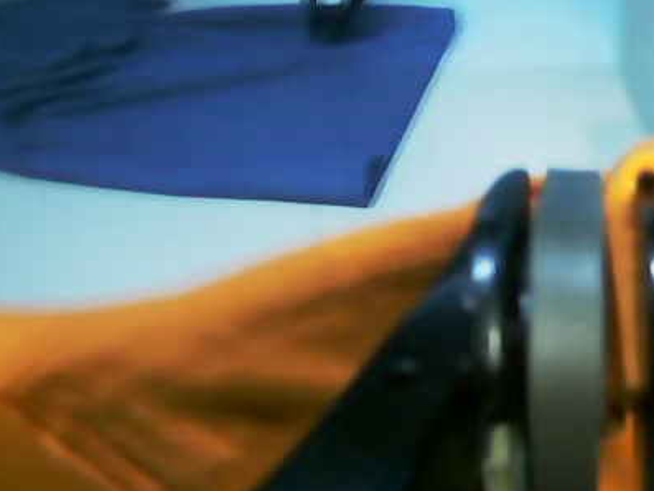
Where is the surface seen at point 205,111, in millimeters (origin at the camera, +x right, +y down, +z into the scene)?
(-106, -126, 949)

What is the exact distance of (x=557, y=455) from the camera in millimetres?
92

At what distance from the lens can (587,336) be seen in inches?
3.54

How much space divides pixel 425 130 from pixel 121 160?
273 mm

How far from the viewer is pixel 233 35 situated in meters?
1.05

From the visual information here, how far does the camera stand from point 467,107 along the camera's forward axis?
2.922 ft

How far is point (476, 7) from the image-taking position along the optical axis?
3.387ft

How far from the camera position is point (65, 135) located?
955 mm

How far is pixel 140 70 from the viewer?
102.5cm

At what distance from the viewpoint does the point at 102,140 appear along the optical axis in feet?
3.08

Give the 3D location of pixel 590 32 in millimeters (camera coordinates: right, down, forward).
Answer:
(282, -234, 962)

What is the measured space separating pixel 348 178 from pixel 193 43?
30.0 cm

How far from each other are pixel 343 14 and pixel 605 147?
0.34 meters

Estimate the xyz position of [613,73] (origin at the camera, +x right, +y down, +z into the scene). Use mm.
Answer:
(288, -178, 896)

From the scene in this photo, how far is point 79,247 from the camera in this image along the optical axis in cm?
84.5
